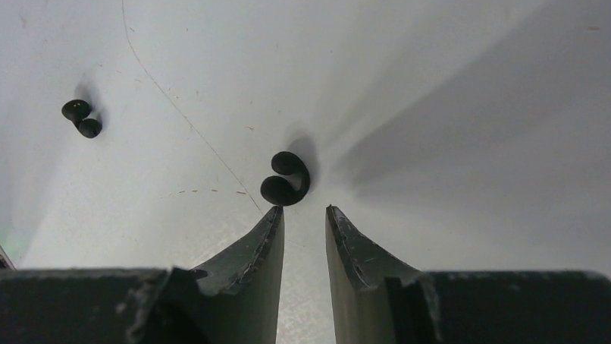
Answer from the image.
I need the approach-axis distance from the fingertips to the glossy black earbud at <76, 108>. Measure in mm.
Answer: ~85 millimeters
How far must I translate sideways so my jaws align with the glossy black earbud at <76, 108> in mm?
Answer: 149 millimeters to the left
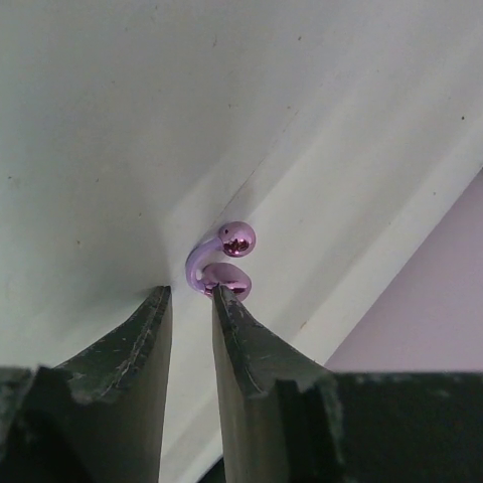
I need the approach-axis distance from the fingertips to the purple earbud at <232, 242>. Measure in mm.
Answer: ~17 millimeters
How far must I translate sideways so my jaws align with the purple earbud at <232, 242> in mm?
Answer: 16 millimeters to the right
